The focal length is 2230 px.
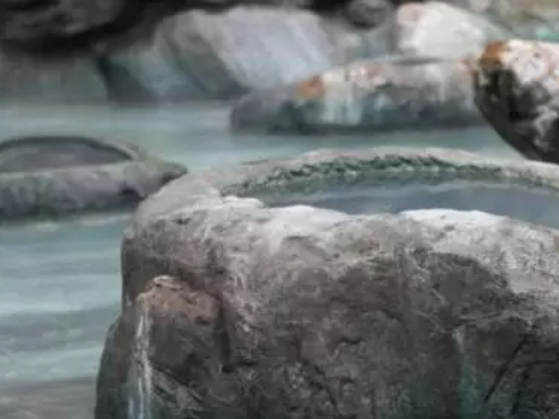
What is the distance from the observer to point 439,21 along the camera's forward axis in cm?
1274

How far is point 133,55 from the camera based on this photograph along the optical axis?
13.2 meters

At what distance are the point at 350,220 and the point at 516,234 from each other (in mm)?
346

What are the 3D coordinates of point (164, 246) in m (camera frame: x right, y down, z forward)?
(-0.23, 0.08, 4.58)

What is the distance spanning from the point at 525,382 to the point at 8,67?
9.50 meters

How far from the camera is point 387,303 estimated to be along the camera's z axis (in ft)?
14.3

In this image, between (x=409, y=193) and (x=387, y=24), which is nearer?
(x=409, y=193)

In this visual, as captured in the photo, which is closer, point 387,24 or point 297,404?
point 297,404

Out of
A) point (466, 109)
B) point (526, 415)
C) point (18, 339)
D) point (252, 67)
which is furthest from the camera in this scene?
point (252, 67)

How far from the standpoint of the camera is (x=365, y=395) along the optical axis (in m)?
4.38

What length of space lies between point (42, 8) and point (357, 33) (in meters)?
1.89

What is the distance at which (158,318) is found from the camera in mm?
4507

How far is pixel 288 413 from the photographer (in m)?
4.41

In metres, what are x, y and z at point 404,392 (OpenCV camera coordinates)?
(0.25, 0.36, 4.37)

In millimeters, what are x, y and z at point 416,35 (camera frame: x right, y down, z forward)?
(776, -985, 12606)

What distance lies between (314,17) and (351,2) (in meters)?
0.50

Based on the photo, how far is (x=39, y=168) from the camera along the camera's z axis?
26.8ft

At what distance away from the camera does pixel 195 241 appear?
14.8 ft

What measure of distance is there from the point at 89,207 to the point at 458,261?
3.71m

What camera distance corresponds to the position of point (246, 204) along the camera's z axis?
15.3 ft

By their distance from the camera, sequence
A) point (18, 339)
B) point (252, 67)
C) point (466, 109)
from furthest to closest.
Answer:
point (252, 67) > point (466, 109) > point (18, 339)

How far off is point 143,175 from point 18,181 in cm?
47

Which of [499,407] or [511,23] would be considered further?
[511,23]
